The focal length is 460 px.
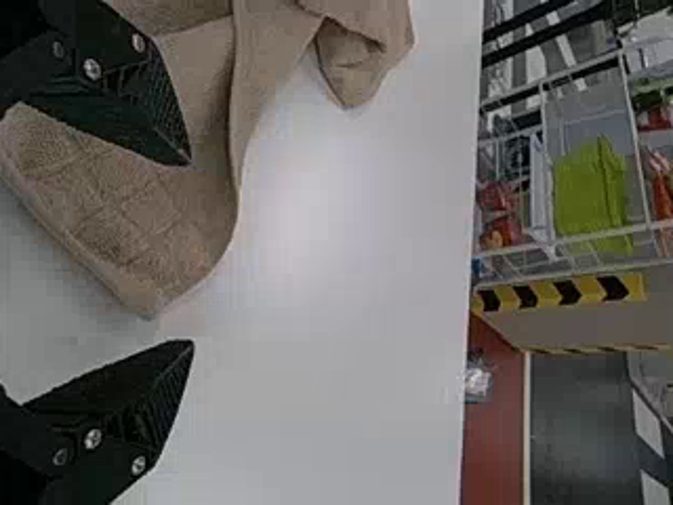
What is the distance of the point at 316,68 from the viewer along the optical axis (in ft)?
1.29

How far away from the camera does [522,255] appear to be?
2039 millimetres

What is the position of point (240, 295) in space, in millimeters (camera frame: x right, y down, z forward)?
(-61, 28, 298)

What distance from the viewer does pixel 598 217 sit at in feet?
4.44

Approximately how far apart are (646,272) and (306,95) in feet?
6.44

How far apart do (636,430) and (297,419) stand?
6.65 m

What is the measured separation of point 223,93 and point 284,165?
0.273ft

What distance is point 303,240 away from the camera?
1.149ft

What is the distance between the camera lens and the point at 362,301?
392 mm

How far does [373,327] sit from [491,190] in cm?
138.9

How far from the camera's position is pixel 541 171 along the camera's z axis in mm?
1990

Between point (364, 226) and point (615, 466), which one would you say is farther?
point (615, 466)

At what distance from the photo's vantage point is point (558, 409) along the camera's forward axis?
10.623ft

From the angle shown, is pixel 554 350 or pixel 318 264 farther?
pixel 554 350

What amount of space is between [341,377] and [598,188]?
135.7 cm

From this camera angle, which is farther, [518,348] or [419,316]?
[518,348]

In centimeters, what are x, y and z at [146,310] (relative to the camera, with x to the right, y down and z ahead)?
(-9.3, 2.9, 23.0)

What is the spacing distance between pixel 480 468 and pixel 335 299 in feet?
7.22

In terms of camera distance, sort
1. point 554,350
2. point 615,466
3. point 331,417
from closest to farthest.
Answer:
1. point 331,417
2. point 554,350
3. point 615,466

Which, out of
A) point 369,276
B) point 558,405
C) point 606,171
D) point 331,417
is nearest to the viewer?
point 331,417

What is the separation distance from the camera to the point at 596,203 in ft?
4.53

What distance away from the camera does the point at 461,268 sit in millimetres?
544

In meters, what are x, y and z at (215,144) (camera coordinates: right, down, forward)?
(-0.070, -0.063, 0.269)
